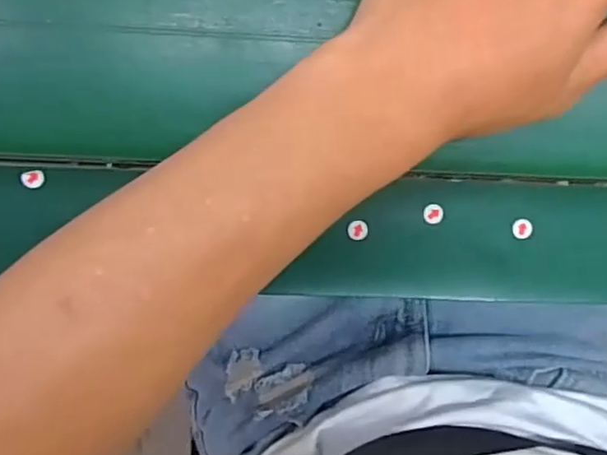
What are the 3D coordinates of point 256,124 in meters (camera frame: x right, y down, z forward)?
(-0.016, -0.036, 0.198)

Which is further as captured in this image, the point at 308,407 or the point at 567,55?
the point at 308,407

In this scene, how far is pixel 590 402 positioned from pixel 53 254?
368 mm

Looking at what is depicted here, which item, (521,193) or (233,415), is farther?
(233,415)

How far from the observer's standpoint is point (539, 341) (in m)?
0.421

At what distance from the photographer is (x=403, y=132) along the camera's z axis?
0.648ft

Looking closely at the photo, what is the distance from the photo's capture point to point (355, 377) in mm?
407

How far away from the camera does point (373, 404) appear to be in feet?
1.314

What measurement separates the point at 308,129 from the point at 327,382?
258 mm

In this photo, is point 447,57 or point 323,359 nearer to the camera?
point 447,57

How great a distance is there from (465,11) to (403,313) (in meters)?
0.274

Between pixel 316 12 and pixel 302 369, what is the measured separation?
27.2cm

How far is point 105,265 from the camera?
0.194 m

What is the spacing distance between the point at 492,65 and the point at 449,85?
0.054 ft

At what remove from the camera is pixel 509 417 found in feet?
1.249

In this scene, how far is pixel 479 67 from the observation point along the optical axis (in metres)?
0.192

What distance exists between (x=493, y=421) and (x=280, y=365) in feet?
0.466

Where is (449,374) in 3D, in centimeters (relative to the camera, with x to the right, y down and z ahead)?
(9.7, 9.6, 40.8)

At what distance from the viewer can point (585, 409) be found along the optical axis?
0.403m

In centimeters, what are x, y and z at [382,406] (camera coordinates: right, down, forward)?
(5.1, 11.4, 39.9)

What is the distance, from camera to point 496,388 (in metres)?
0.395

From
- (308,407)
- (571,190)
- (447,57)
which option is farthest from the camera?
(308,407)

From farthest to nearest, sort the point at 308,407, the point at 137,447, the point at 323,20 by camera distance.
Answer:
the point at 137,447 → the point at 308,407 → the point at 323,20
